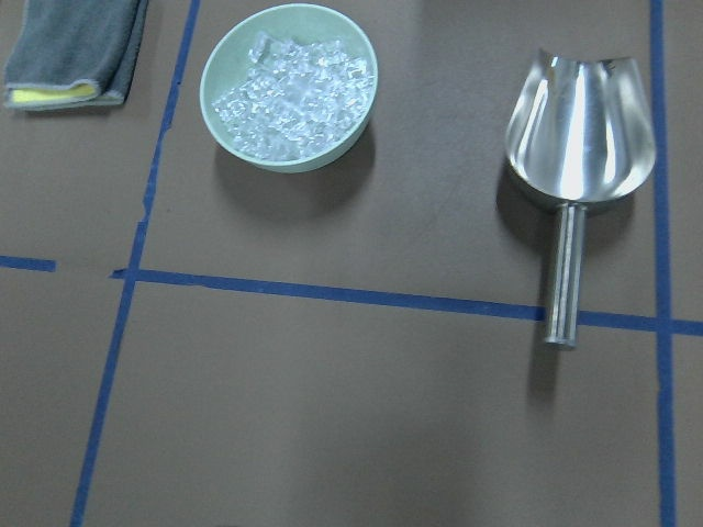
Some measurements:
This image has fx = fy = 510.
Operator: Depth reading at the spot at pixel (410, 194) (millimeters)? Answer in JSON.
Robot: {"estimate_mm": 396}
Operator: What distance separates the spot at pixel (12, 269) from the camera (millimeters)? Answer in JSON.
Robot: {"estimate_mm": 435}
Operator: Check whether the spot at pixel (22, 412) lies at a greater depth than the spot at pixel (609, 488). Answer in JSON.
Robot: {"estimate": true}
Operator: Which one is closer to the lens, the spot at pixel (3, 478) or the spot at pixel (557, 250), in this image? Answer in JSON.
Robot: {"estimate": "spot at pixel (557, 250)"}
Operator: What distance separates the spot at pixel (285, 143) from the camera (millimeters)? Answer in JSON.
Robot: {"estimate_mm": 386}
